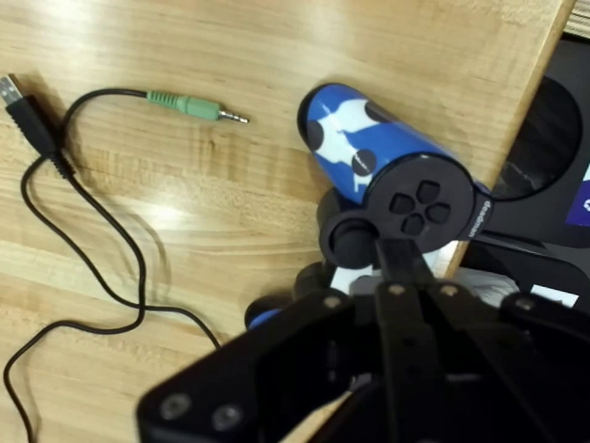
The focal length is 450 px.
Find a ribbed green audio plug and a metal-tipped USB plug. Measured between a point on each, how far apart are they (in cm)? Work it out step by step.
Ribbed green audio plug: pixel (193, 107), depth ≈ 22.0 cm
Metal-tipped USB plug: pixel (37, 125), depth ≈ 23.2 cm
Difference in the image plane ≈ 8.4 cm
Depth difference = 23.2 - 22.0 = 1.2 cm
Distance = √(difference in the image plane² + depth difference²) = √(8.4² + 1.2²) = 8.5 cm
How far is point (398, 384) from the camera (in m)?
0.082
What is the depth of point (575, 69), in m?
0.617
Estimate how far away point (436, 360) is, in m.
0.091
